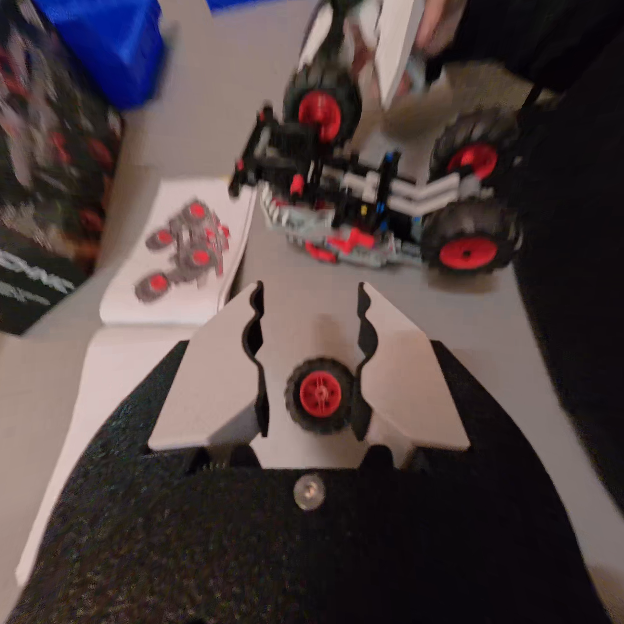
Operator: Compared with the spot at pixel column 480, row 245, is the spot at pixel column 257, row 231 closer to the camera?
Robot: no
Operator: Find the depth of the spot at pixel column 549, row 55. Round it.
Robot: 10in
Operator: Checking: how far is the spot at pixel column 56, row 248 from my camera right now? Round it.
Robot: 10in
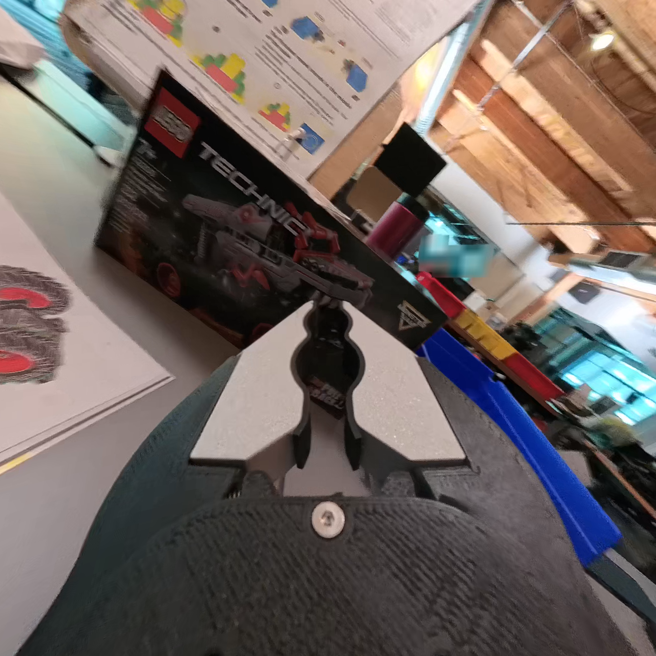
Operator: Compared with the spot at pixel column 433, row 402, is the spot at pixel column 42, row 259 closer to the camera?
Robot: no
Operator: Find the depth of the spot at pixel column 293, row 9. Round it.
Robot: 12in
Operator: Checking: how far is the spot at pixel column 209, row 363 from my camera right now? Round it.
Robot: 8in
